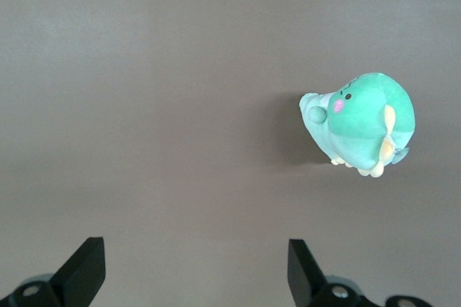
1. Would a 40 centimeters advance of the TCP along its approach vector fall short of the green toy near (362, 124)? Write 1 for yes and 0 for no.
0
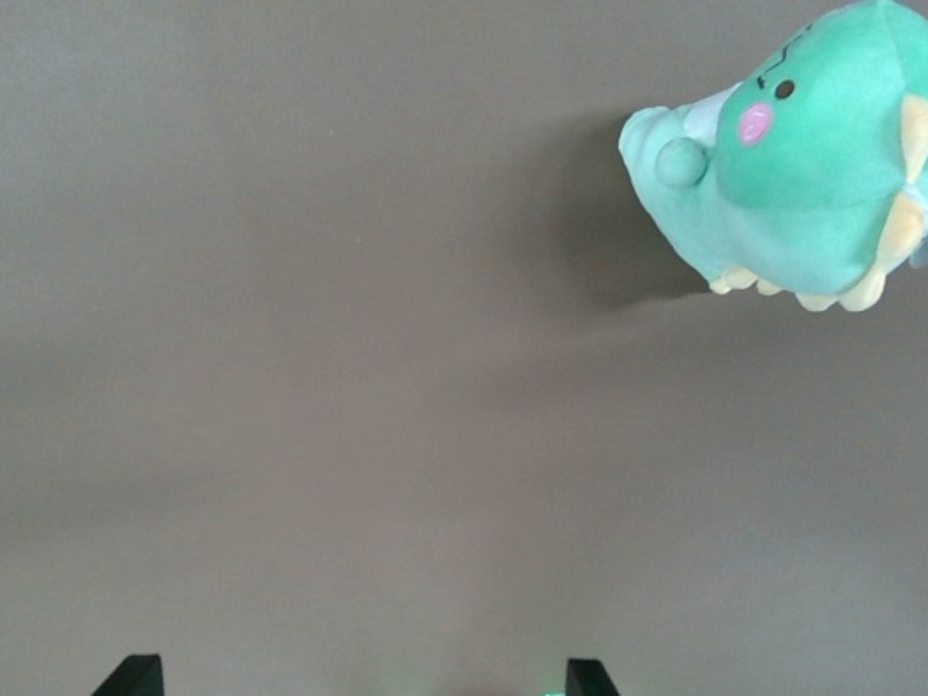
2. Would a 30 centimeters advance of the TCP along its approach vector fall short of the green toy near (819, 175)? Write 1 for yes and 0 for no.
0
